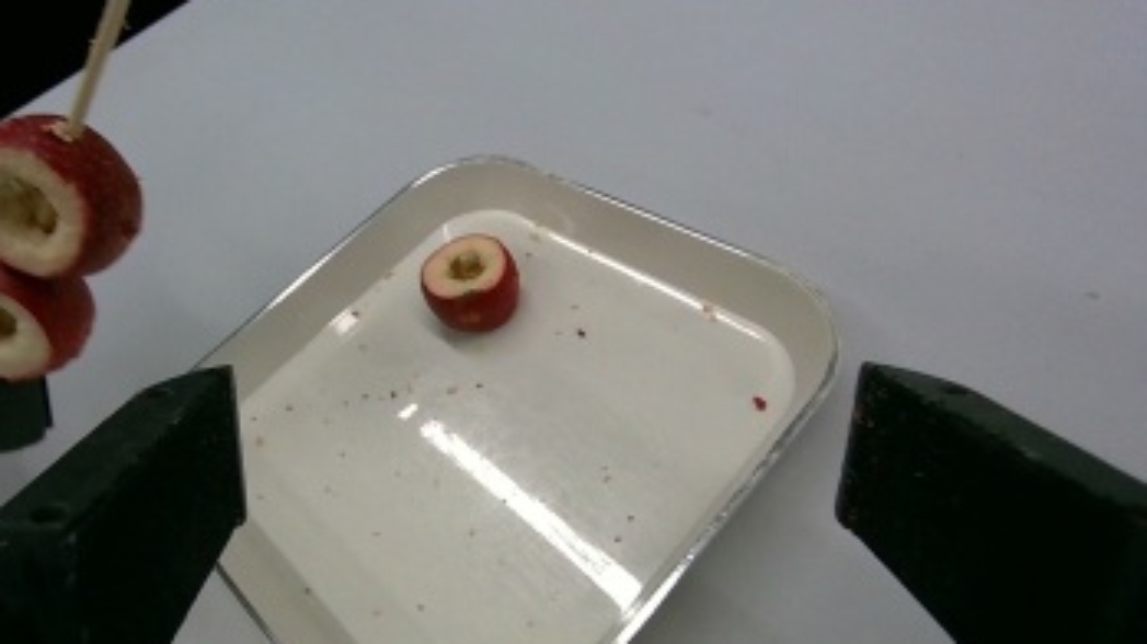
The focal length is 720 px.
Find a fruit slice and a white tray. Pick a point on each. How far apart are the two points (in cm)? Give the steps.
Fruit slice: at (47, 188), depth ~ 13.0 cm
White tray: at (497, 478), depth ~ 18.6 cm
Difference in the image plane ~ 10.5 cm
Depth difference = 18.6 - 13.0 = 5.6 cm
Straight-line distance = sqrt(difference in the image plane**2 + depth difference**2) = sqrt(10.5**2 + 5.6**2) = 11.9 cm
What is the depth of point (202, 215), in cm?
31.0
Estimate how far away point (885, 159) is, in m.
0.22
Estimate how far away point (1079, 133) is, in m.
0.20
